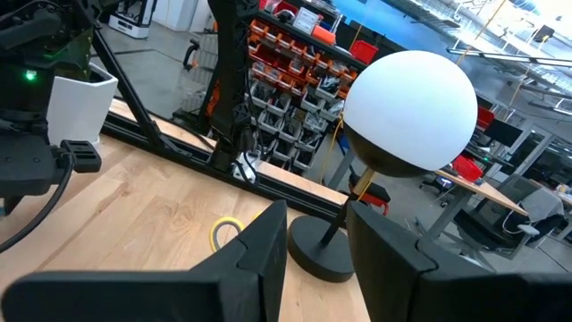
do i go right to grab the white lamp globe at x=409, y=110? Yes.
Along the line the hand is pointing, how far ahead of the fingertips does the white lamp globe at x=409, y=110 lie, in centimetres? Around 30.3 cm to go.
